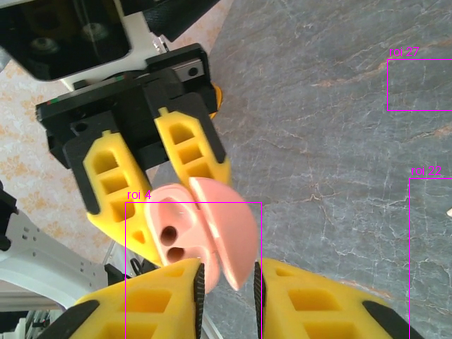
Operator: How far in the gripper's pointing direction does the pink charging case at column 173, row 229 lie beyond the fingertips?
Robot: 2.6 centimetres
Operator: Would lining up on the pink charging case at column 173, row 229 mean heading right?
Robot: no
